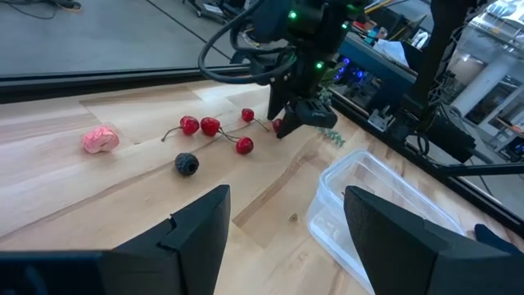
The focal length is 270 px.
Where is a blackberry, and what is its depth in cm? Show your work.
Position in the image: (187, 165)
Endpoints: (177, 155), (195, 172)
Span in the image = sqrt((195 - 177)^2 + (172 - 155)^2) = 25 px
Real span: about 2.6 cm
Depth = focal length * real span / span in the image = 270 * 2.6 / 25 = 28.1 cm
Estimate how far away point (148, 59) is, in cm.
198.3
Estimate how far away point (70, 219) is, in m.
0.203
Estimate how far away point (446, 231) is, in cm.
6.7
